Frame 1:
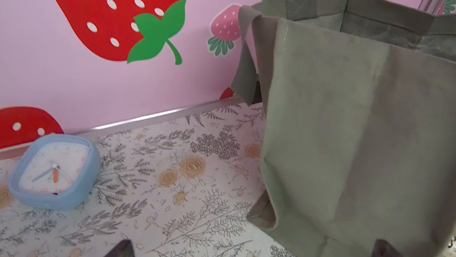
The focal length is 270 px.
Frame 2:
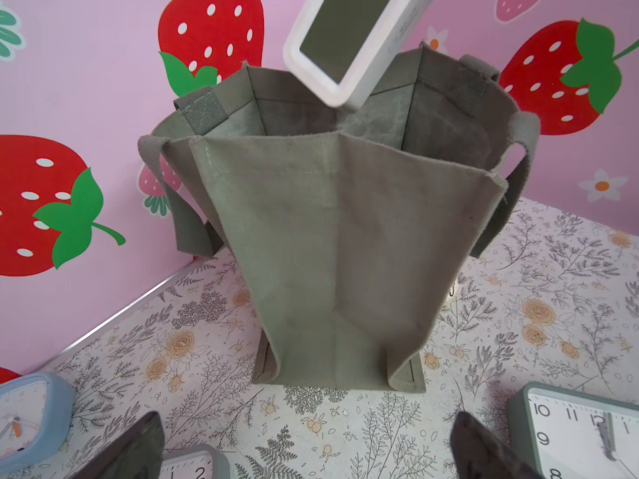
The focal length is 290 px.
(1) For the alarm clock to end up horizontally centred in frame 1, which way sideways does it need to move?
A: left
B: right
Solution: B
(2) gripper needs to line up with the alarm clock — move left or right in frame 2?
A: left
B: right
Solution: A
